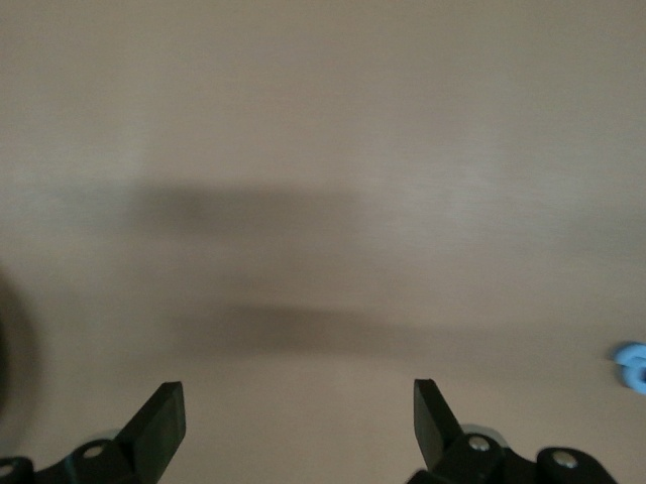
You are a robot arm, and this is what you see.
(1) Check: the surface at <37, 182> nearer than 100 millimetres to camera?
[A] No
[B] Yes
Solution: [A]
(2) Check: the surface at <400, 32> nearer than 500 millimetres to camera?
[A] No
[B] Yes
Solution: [B]
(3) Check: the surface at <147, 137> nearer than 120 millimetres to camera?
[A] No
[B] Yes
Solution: [A]
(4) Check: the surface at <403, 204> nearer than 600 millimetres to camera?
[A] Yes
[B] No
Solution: [A]
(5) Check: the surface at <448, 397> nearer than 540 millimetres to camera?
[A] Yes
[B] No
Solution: [A]
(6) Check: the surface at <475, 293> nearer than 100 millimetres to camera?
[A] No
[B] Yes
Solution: [A]
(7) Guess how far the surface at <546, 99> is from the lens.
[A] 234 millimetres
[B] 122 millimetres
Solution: [A]
